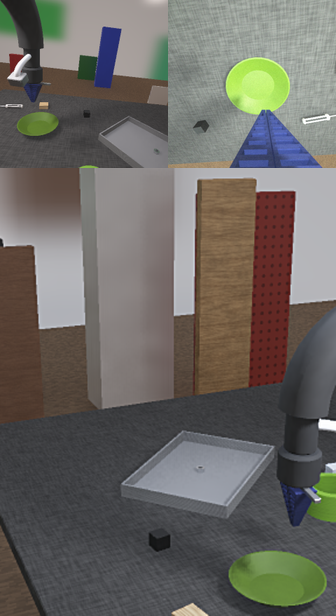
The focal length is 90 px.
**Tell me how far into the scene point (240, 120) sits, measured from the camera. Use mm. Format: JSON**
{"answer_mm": 279}

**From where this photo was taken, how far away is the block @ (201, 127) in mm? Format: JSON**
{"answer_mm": 266}

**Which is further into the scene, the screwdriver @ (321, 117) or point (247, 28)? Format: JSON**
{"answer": "screwdriver @ (321, 117)"}

